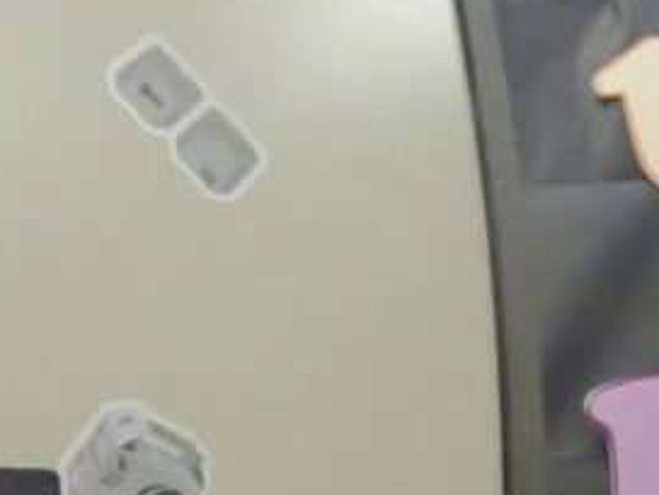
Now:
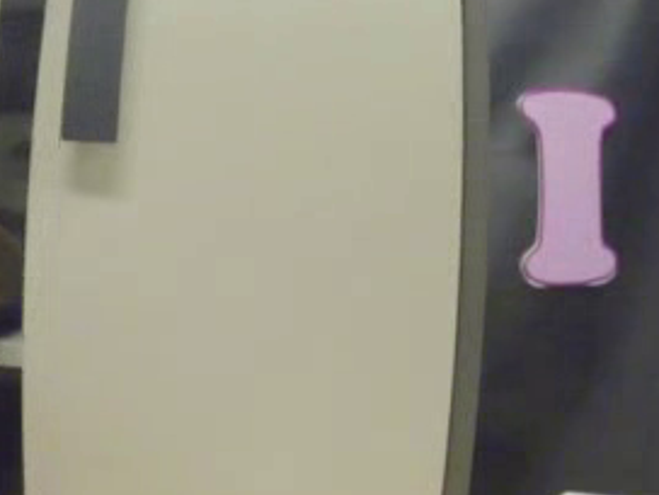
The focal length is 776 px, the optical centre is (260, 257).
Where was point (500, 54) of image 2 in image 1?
[558, 341]
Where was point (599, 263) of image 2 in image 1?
out of view
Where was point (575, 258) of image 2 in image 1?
out of view
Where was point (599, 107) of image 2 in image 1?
out of view
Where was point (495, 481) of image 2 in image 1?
out of view
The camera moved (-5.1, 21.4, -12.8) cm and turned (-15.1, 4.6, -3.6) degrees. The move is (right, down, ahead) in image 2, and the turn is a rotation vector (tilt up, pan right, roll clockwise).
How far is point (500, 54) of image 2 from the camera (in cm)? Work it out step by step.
Same point in image 1: (558, 341)
Lens distortion: too large to triangulate
Depth ≈ 102.0 cm
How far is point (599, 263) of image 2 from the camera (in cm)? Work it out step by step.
Same point in image 1: out of view, so can't triangulate
Depth ≈ 103.1 cm
